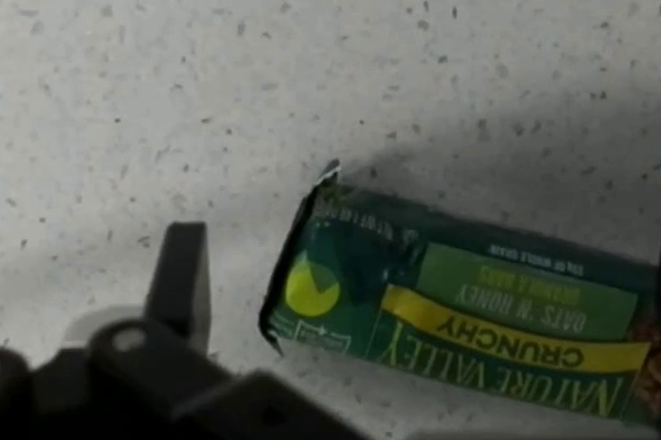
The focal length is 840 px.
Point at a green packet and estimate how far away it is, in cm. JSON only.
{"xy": [500, 310], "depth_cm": 20.2}
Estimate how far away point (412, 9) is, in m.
0.21
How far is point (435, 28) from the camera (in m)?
0.21
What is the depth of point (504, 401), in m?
0.23
